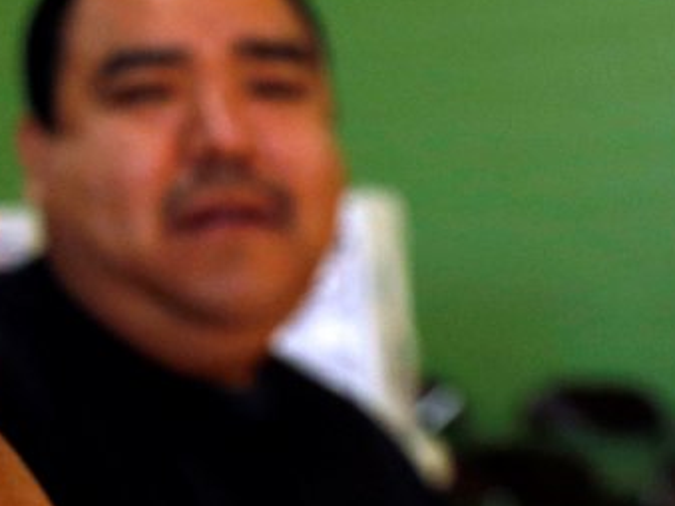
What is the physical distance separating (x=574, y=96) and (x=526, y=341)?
0.96 m

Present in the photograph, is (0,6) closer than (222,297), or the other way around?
(0,6)

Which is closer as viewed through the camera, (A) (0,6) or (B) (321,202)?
(A) (0,6)

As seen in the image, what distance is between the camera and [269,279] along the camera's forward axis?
653 mm

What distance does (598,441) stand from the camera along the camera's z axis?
15.5ft

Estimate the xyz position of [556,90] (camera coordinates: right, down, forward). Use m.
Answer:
(0.83, -0.61, 4.86)

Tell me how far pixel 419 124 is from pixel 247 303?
452 centimetres

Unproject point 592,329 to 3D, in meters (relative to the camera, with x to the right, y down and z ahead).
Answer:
(0.97, 0.30, 4.78)

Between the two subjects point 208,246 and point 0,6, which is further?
point 208,246

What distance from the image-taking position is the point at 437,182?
508 cm

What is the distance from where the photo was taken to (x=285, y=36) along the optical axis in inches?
24.2

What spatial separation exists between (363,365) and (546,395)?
197 cm

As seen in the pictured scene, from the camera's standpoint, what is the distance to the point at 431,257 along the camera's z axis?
201 inches

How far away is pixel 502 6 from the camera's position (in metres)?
4.96

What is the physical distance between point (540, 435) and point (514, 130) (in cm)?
120

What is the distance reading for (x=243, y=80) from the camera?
1.88 ft

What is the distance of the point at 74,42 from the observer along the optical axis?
0.67 metres

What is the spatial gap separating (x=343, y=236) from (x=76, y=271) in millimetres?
2255

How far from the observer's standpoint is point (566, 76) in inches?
191

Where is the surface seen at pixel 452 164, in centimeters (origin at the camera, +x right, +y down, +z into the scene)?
(46, -35, 505)

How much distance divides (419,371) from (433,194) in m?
0.73
